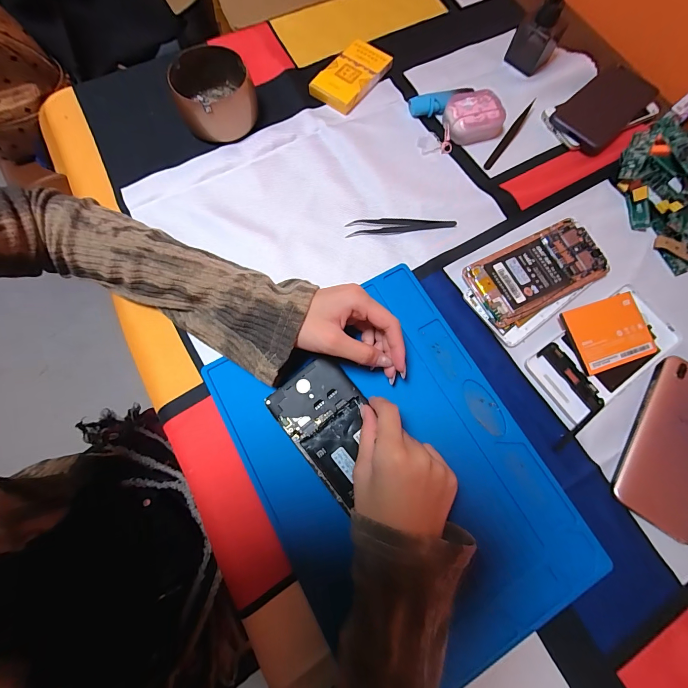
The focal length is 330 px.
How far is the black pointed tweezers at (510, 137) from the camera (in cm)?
39.3
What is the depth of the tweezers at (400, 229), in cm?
35.2
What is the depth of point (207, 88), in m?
0.345
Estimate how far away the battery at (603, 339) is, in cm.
32.3
